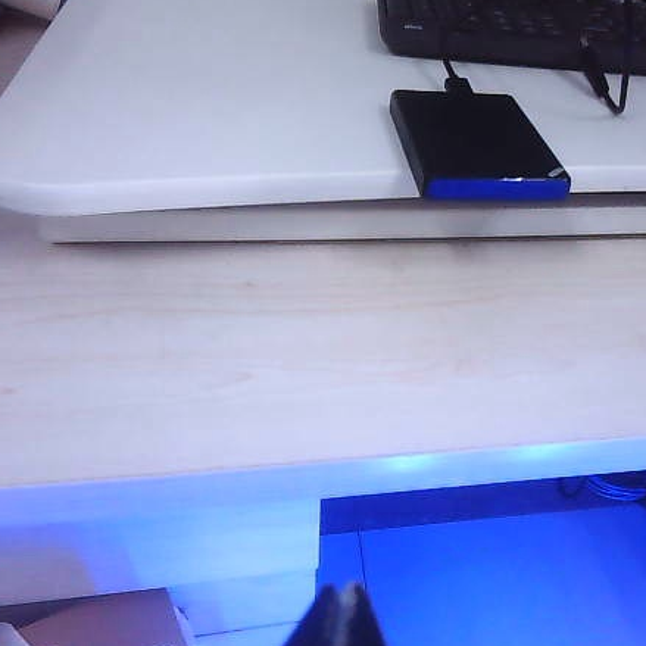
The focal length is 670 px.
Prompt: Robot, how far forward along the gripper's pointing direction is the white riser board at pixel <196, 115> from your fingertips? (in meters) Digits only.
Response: 0.336

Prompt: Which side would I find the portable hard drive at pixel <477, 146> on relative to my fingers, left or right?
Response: right

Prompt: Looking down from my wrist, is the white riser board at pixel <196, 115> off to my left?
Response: Yes

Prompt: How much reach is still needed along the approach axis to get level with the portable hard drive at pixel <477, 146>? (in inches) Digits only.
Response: 12.2

